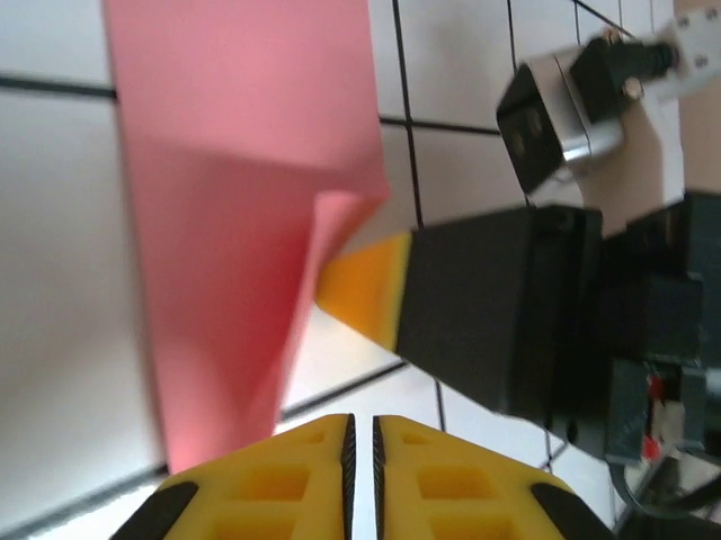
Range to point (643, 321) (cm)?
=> about 9.9 centimeters
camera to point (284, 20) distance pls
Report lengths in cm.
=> about 14.8 centimeters
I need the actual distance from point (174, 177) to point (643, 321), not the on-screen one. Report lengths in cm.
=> about 12.4 centimeters
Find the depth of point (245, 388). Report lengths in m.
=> about 0.138 meters
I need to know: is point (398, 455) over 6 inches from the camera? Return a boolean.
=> false
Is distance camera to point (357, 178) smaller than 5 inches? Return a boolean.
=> false
